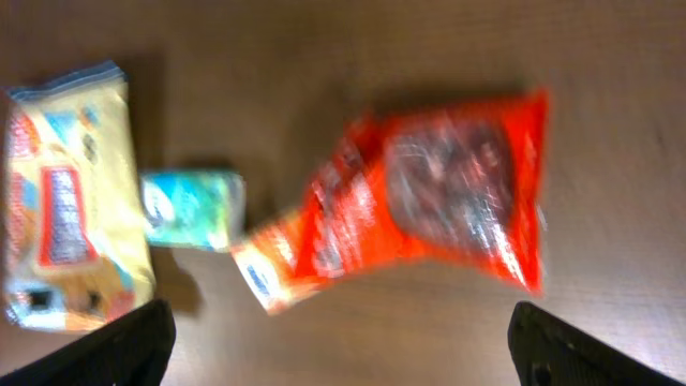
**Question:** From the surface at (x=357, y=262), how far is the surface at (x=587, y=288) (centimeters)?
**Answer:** roughly 14.2cm

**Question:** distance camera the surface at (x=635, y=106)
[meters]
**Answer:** roughly 0.197m

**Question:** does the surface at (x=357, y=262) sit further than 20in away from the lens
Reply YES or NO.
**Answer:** NO

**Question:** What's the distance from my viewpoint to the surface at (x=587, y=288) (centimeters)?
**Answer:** roughly 21.0cm

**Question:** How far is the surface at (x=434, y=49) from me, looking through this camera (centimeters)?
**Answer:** roughly 22.5cm

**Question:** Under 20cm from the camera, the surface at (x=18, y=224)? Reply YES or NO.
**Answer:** NO

